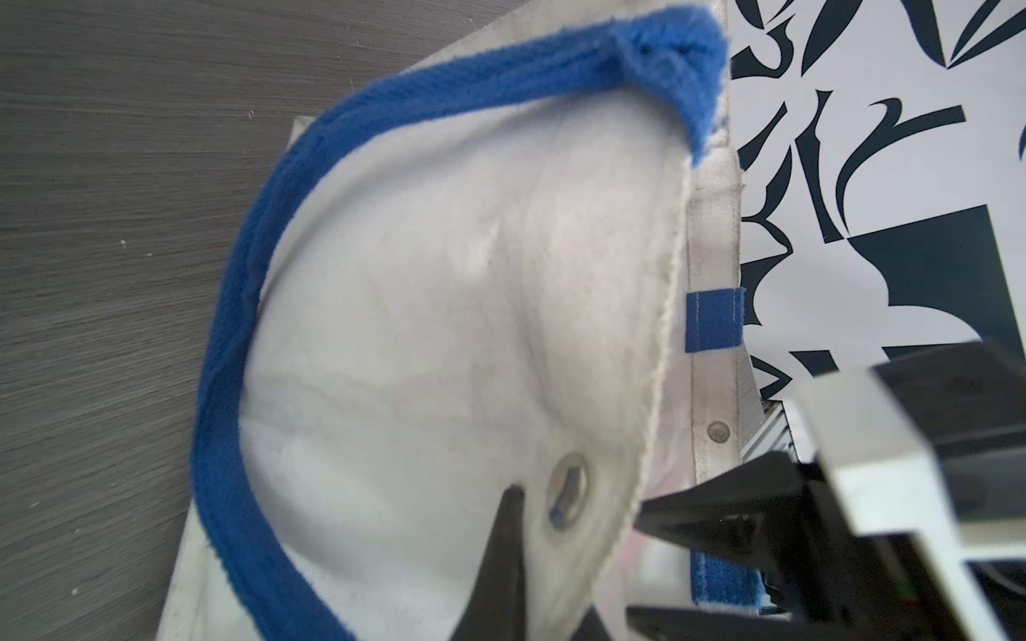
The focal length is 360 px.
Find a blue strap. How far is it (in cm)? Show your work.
Location: (714, 314)
Endpoints: (714, 290), (714, 349)
Size in pixels = 349 - 290 = 59 px
Real size: about 3.7 cm
Distance from the camera = focal length * real size / size in pixels = 360 * 3.7 / 59 = 22.6 cm
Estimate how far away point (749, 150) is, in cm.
63.0
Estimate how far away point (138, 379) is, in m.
0.208
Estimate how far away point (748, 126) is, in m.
0.622
